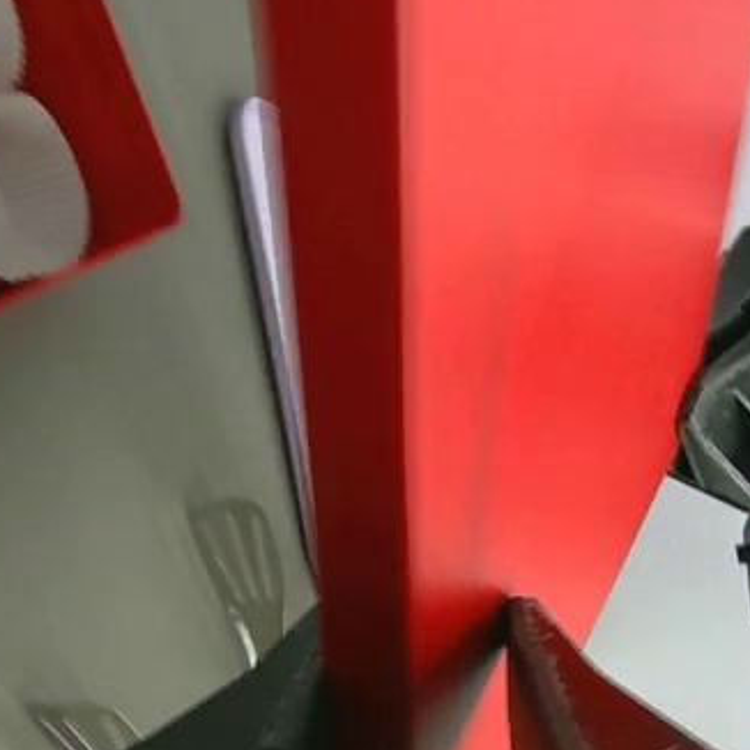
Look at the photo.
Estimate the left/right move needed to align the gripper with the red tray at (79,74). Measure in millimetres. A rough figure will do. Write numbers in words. left by one hundred thirty-two millimetres
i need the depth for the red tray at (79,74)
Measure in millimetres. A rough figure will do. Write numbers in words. three hundred thirty-four millimetres
